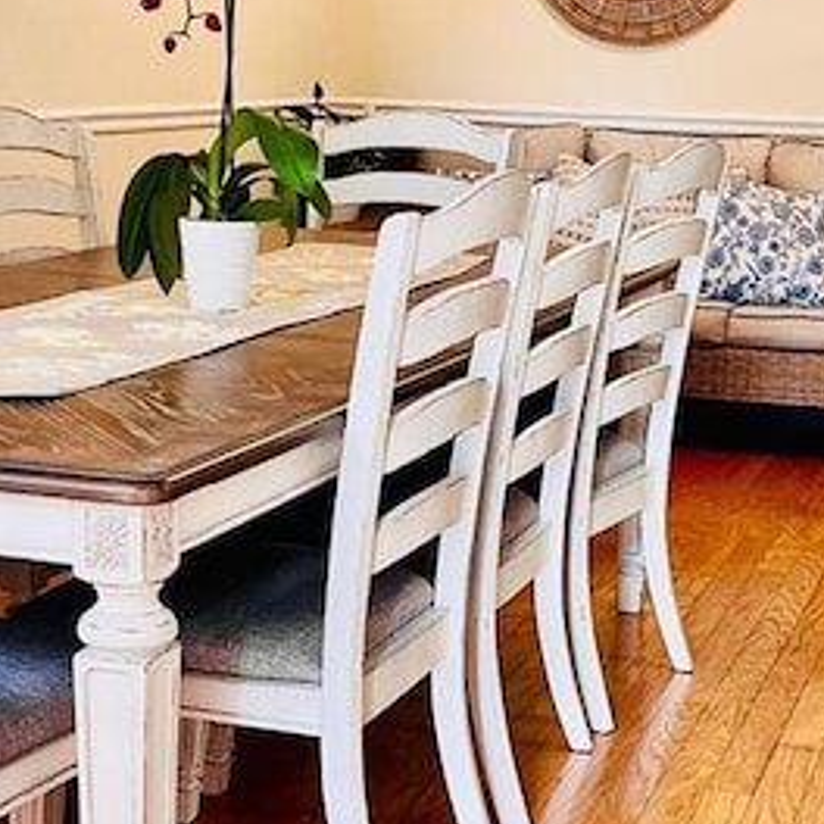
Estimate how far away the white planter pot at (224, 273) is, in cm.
282.8
